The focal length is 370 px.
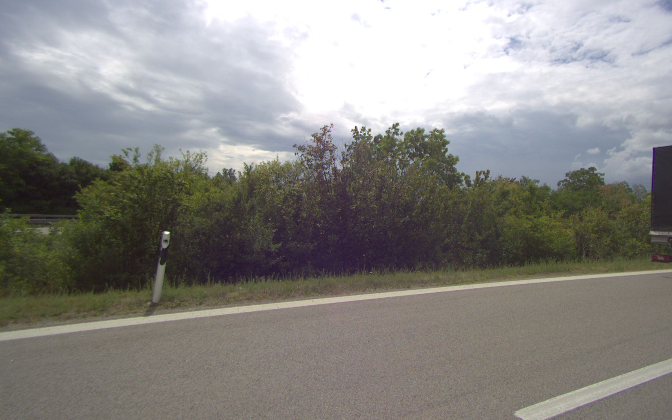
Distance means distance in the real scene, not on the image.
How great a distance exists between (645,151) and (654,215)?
5.19ft

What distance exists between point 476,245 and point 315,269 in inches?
298

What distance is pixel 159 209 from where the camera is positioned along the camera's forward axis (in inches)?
509

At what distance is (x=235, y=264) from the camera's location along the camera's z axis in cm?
1124

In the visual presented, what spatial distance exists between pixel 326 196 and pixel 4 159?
184 ft

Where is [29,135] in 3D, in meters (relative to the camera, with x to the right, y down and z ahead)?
(-43.13, -10.06, 52.48)

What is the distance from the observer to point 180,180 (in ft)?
38.5

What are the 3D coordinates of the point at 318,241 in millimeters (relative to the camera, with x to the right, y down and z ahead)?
(-576, 1008, 12529)

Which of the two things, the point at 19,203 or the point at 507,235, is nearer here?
the point at 507,235

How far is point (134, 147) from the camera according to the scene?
43.8ft

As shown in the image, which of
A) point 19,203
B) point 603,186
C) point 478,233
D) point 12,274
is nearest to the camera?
point 12,274

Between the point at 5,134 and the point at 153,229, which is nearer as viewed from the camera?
the point at 153,229

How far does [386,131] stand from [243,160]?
981 cm

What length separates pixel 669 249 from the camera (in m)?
9.02

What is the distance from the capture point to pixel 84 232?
11371 millimetres

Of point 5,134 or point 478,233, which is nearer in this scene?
point 478,233

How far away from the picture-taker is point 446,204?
16575 millimetres

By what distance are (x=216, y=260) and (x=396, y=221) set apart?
6.04 metres

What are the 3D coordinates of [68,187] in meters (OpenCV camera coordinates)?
(-40.68, -3.36, 56.76)

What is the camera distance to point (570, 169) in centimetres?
6700

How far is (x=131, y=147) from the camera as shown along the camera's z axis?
44.5 ft

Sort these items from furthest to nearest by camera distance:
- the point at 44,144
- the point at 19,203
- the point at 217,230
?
the point at 44,144, the point at 19,203, the point at 217,230

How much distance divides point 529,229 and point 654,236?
7471 mm
